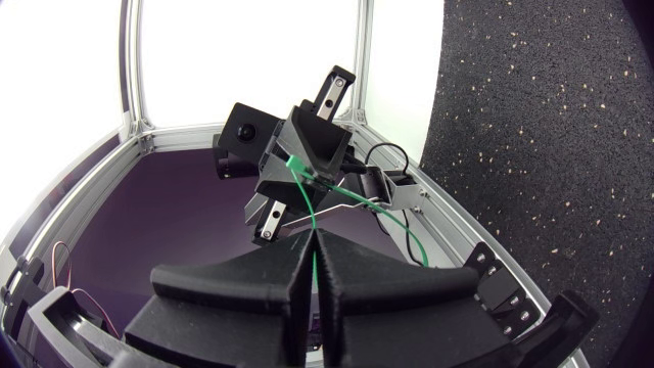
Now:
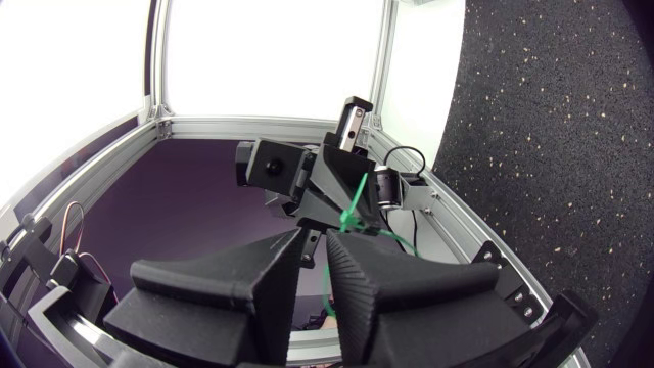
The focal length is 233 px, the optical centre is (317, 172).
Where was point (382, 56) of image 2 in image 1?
[361, 48]
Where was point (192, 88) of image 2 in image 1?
[170, 99]
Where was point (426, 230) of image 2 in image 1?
[418, 229]
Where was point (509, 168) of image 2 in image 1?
[500, 164]
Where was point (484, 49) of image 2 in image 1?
[468, 35]
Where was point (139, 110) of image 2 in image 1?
[119, 128]
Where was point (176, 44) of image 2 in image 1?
[150, 56]
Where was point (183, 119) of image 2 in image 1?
[164, 131]
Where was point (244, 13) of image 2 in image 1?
[215, 18]
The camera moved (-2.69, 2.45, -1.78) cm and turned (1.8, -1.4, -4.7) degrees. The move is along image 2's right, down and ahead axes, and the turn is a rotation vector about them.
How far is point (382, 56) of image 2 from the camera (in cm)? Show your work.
In image 1: (361, 48)
Lens distortion: too large to triangulate
Depth by eye ≈ 68.1 cm
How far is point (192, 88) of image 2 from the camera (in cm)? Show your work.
In image 1: (170, 99)
Lens distortion: too large to triangulate
Depth by eye ≈ 66.1 cm
